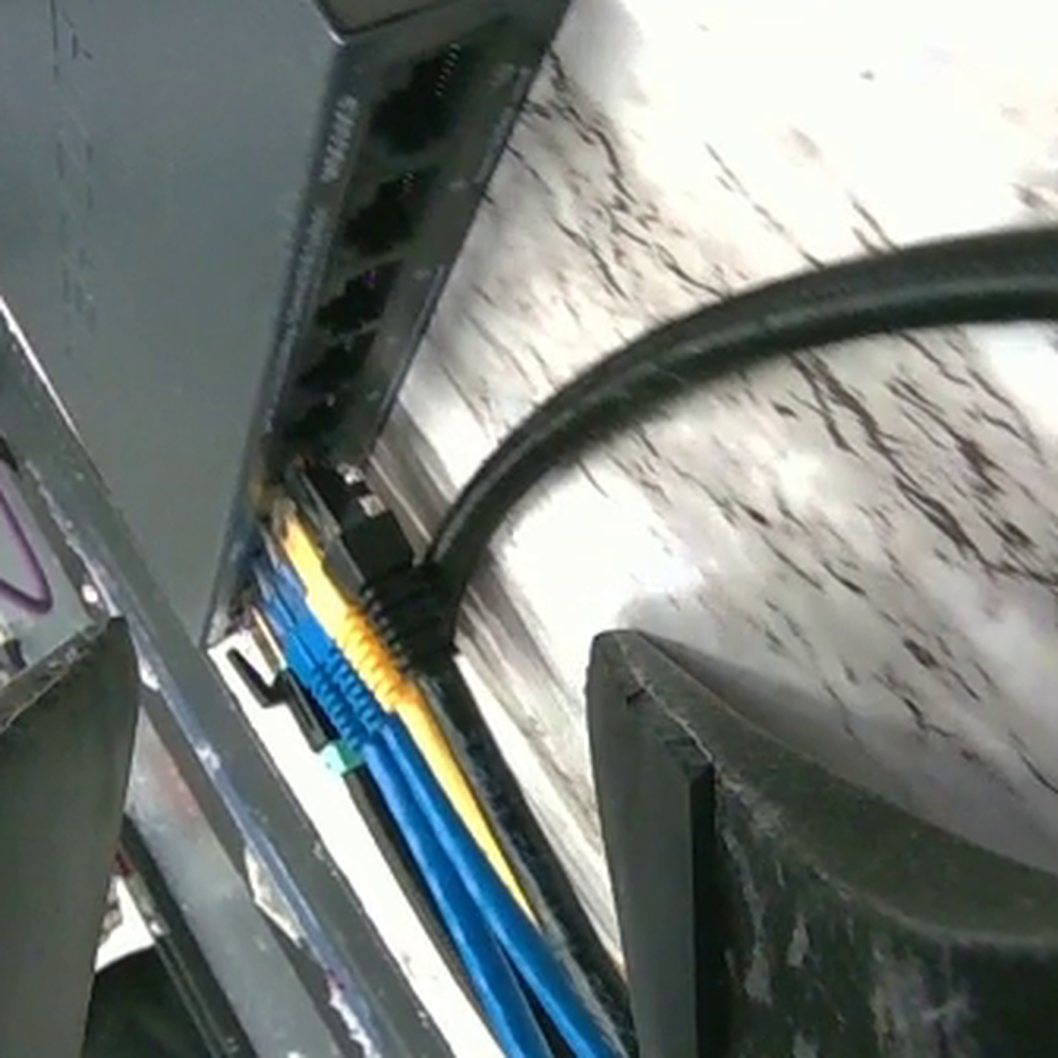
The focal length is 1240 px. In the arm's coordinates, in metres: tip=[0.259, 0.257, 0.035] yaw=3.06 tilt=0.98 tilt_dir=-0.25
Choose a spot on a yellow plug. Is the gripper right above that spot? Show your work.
Yellow plug: at (341, 618)
Where the gripper would land: (531, 566)
Gap right in the image ≈ -0.022 m
Gap up in the image ≈ -0.019 m
Image right, in the arm's axes = (cos(yaw), sin(yaw)) = (cos(3.06), sin(3.06)) = (-0.997, 0.082)
Image up, in the arm's axes = (-sin(yaw), cos(yaw)) = (-0.082, -0.997)
Move = gap right × image right + gap up × image up = -0.022 × (-0.997, 0.082) + (-0.019) × (-0.082, -0.997) = (0.023, 0.017) m
Target = tip + move = (0.259, 0.257) + (0.023, 0.017) = (0.282, 0.274) m
Length of the move = √(0.023² + 0.017²) = 0.029 m
Lined up (within 0.02 m)? 0.029 ≥ 0.02, so no
